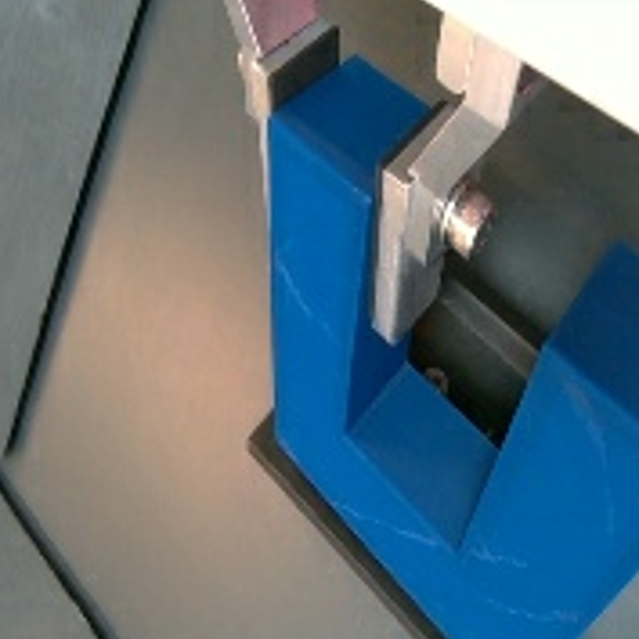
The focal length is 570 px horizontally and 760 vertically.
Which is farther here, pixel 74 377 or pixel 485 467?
pixel 74 377

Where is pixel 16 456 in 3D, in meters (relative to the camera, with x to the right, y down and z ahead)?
(-0.184, 0.062, 0.336)

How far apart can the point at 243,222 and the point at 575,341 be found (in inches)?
7.18

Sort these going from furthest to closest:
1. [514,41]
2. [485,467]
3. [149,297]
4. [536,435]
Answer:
[149,297], [485,467], [536,435], [514,41]

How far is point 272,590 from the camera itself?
0.843ft

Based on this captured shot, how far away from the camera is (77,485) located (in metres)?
0.31

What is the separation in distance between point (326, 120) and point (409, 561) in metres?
0.10

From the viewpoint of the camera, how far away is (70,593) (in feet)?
1.03

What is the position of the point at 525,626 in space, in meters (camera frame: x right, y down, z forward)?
(0.051, 0.057, 0.135)

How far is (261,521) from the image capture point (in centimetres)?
25.9

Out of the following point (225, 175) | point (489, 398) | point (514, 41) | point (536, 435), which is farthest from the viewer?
point (225, 175)

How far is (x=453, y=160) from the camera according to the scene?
11.0 cm

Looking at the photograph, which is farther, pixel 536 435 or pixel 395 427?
pixel 395 427

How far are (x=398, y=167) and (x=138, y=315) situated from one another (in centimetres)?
20.7

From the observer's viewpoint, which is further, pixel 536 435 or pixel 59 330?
pixel 59 330

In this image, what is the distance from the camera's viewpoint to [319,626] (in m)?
0.25

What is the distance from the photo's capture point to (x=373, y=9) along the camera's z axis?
23.0 centimetres

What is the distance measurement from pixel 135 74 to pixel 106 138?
30 mm

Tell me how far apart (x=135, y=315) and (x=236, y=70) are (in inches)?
4.13

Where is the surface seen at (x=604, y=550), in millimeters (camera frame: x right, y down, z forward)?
(55, 33, 106)

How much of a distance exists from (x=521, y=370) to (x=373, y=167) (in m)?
0.07

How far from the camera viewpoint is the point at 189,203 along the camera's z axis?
27.3 centimetres

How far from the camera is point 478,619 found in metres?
0.15
